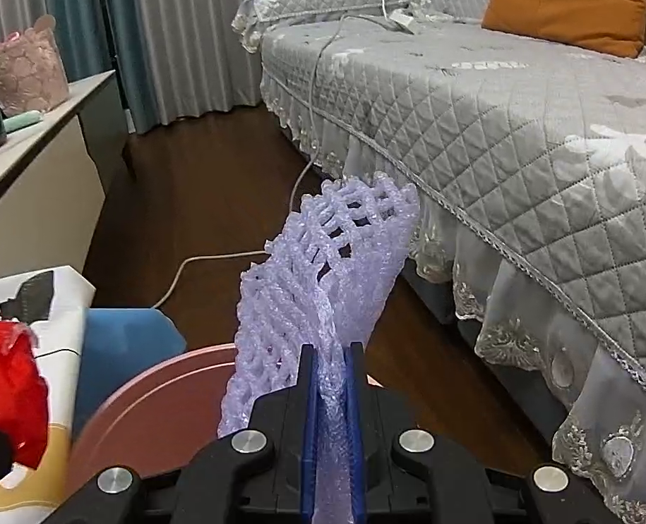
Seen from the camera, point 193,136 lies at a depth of 181.1 centimeters.
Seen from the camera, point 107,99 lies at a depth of 107.1 centimeters.
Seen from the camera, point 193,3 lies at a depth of 176.4 centimeters.
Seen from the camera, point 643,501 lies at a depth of 24.6 centimeters.
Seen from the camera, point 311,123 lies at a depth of 101.7 centimeters.
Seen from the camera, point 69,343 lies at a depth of 28.1 centimeters.
